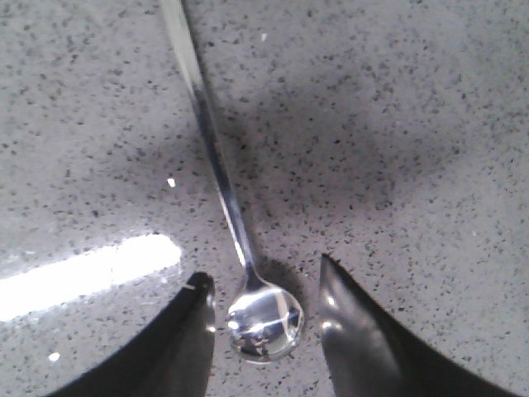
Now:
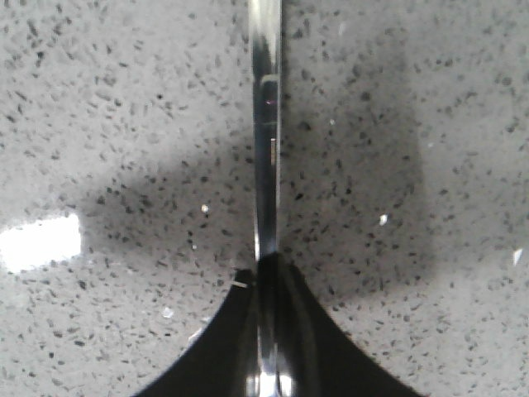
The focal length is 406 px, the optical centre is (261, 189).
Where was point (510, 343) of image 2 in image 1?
[398, 251]
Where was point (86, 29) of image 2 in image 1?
[102, 39]
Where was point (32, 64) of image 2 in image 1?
[67, 61]
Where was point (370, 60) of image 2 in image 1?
[282, 57]
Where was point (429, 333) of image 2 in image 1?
[340, 244]
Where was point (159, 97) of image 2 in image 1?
[149, 81]
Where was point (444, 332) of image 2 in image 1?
[350, 243]
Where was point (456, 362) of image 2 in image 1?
[361, 266]
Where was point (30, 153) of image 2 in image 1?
[63, 119]
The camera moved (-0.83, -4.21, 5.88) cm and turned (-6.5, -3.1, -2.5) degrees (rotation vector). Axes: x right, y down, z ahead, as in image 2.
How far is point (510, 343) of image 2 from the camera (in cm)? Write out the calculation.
In image 1: (398, 251)
Lens distortion: small
Corrected for the turn = (398, 251) rotated by (6.5, 3.1, 2.5) degrees = (419, 212)
Shift in y = 212 - 343 = -131 px
Pixels from centre = 212 - 189 = 23 px
Depth = (focal length * move down - pixels from centre * move ahead) / shift = (406 * (-4.21) - 23 * 5.88) / (-131) = (-1709.26 - 135.24) / (-131) = -1844.5 / (-131) = 14.1 cm
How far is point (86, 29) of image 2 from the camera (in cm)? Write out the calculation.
In image 1: (102, 39)
Lens distortion: small
Corrected for the turn = (102, 39) rotated by (6.5, 3.1, 2.5) degrees = (127, -19)
Shift in y = -19 - 29 = -48 px
Pixels from centre = -19 - 189 = -208 px
Depth = (focal length * move down - pixels from centre * move ahead) / shift = (406 * (-4.21) - (-208) * 5.88) / (-48) = (-1709.26 - (-1223.04)) / (-48) = -486.22 / (-48) = 10.1 cm
